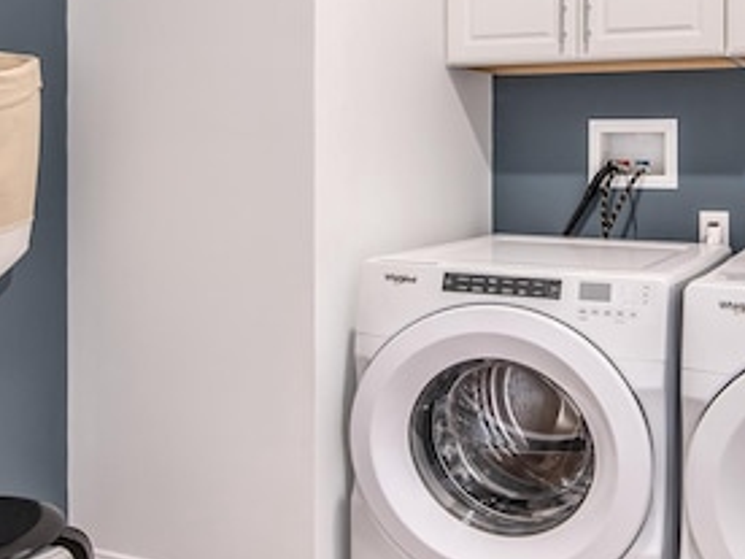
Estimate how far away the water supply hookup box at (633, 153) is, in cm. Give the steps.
Opposite edges: (588, 153), (678, 153)
Actual span ≈ 23.8 cm
Span in pixels = 678 - 588 = 90 px
Focal length ≈ 1050 px
Depth = focal length × actual span / span in pixels = 1050 × 23.8 / 90 = 277.7 cm
